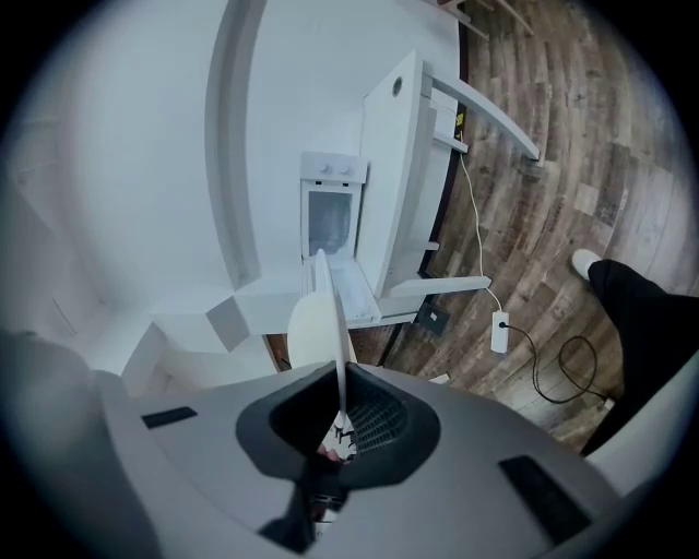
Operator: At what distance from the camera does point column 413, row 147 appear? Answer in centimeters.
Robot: 34.3 cm, roughly.
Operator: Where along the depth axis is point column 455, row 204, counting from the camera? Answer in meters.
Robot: That's 1.004 m.
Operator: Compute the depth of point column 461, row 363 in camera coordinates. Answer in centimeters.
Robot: Looks like 95.0 cm.
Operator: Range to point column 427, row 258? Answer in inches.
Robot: Depth: 51.0 in.
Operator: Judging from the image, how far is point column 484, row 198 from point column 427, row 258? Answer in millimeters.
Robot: My estimate is 629 mm.
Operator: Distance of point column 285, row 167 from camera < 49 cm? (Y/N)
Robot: N
